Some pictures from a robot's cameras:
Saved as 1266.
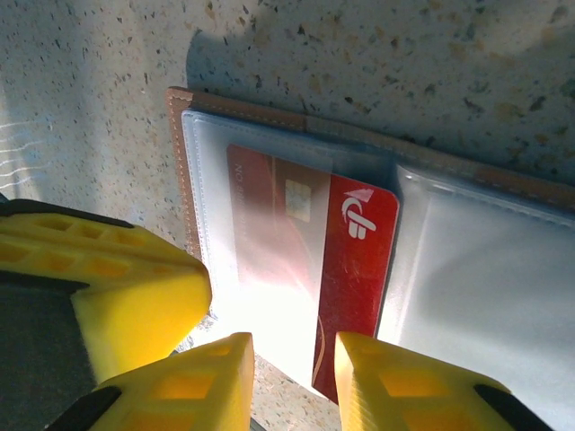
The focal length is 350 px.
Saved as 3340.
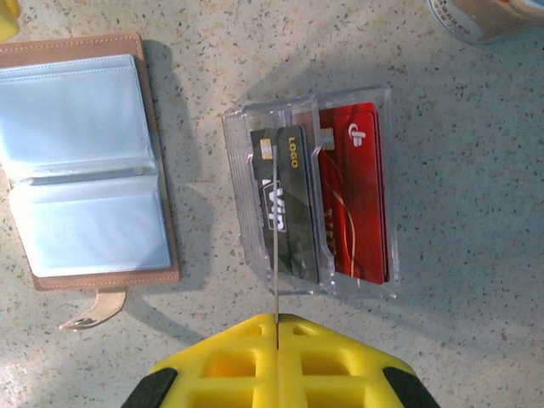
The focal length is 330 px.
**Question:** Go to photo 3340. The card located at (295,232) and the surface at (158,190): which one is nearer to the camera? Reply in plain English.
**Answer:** The card located at (295,232) is closer.

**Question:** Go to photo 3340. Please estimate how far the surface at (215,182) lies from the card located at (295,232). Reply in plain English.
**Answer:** The distance is about 7 centimetres.

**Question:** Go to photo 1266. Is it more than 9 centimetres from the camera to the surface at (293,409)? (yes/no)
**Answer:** yes

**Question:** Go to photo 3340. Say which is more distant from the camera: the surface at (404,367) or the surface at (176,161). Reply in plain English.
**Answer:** The surface at (176,161) is deeper.

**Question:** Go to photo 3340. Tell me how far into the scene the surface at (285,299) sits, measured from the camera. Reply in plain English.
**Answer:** 24 centimetres, roughly.

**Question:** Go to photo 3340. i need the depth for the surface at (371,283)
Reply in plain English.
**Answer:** Close to 17 centimetres.

